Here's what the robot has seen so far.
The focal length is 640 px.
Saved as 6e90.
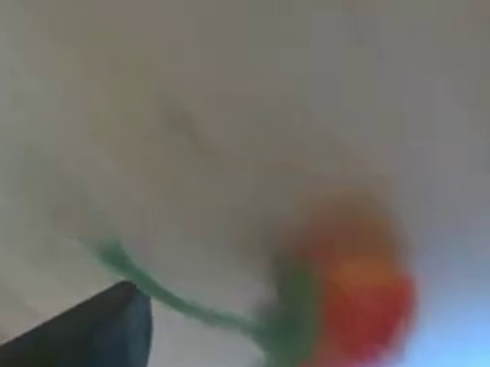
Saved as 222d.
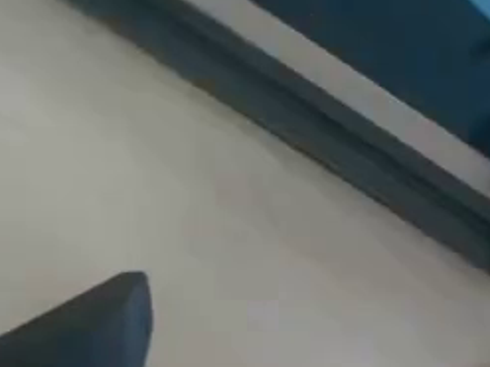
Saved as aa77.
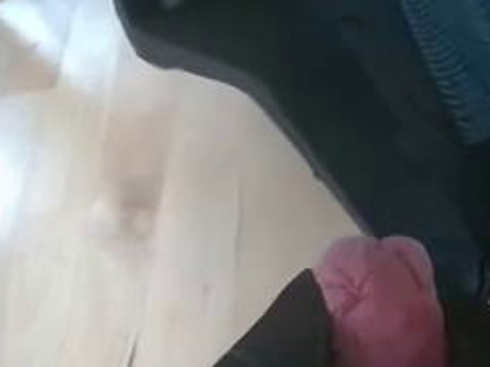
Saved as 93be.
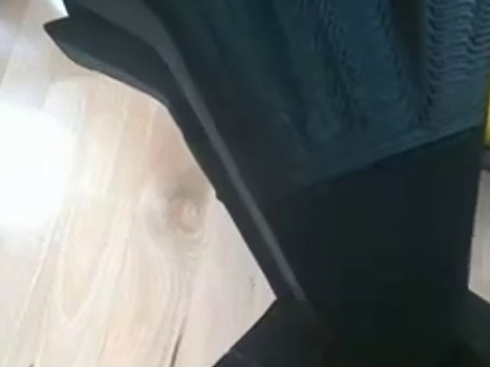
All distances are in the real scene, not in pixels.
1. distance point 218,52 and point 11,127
Just about 16.0 in.
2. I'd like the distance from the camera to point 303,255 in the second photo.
8.8 in.
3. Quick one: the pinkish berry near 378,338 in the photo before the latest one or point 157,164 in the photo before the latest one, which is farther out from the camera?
Point 157,164 in the photo before the latest one is farther.
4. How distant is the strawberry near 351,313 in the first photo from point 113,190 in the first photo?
Somewhere around 1.8 in.
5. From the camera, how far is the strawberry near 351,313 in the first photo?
It's roughly 4.3 in from the lens.
